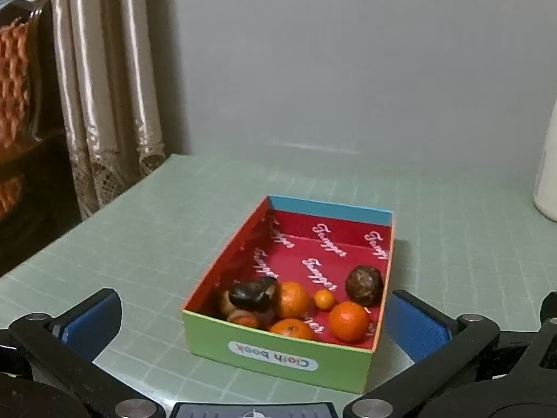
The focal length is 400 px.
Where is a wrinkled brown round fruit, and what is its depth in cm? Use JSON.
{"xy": [363, 284], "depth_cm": 39.2}
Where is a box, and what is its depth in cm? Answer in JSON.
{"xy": [313, 242], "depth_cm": 52.1}
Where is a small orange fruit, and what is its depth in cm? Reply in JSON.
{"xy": [349, 318], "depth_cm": 35.0}
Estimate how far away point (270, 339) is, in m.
0.31
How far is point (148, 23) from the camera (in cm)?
80.6
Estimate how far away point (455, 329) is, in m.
0.09
